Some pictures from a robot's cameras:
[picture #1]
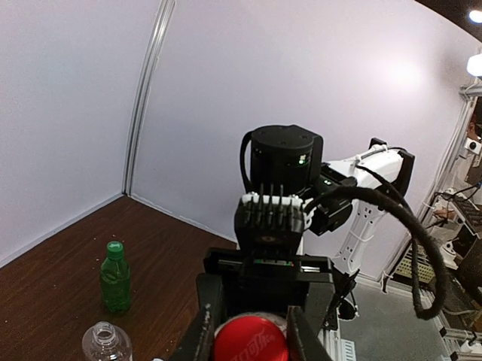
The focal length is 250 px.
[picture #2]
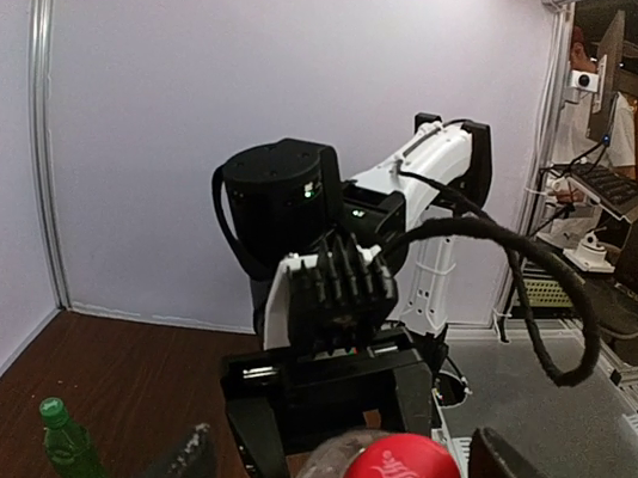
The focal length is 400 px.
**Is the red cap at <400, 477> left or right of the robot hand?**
It's right for the red cap at <400, 477>.

